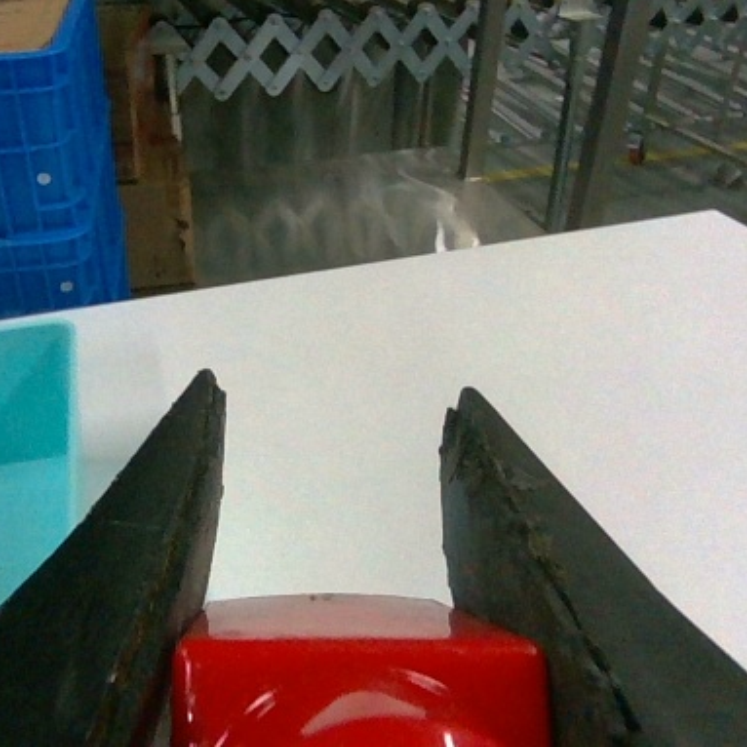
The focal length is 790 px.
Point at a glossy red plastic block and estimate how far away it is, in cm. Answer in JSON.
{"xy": [355, 687], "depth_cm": 6.5}
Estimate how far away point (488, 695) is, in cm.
6.5
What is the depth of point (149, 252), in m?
1.17
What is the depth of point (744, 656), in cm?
38.8
